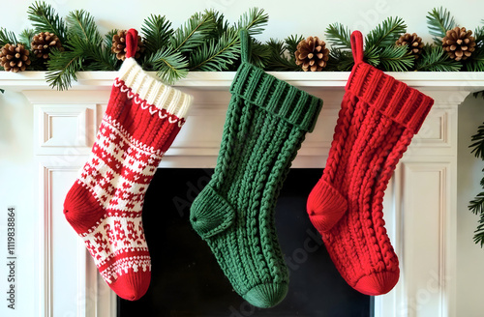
[request] For this image, determine the depth of the red ribbed cuff near [389, 96].
[reply] Roughly 112.0 cm.
[request] Judge whether the white knitted cuff near [154, 89] lies more than 300 cm away from the camera. Answer yes or no.
[reply] No
[request] I'd like to know the distance between the red ribbed cuff near [389, 96] and the green ribbed cuff near [277, 97].
[reply] Approximately 20.0 cm.
[request] How far does the red knitted stocking near [124, 174] lie from the point of view of this shot?
[reply] 115.5 cm from the camera.
[request] Distance of the red knitted stocking near [124, 174] relative to the white knitted cuff near [154, 89]?
[reply] roughly 16.6 cm
[request] Between the spot at [130, 152] and the spot at [106, 149], what's the distance?
[reply] Around 4.2 cm, point to point.
[request] What distance separates the spot at [69, 17] from the spot at [326, 141]?
[reply] About 55.5 cm, straight-line.
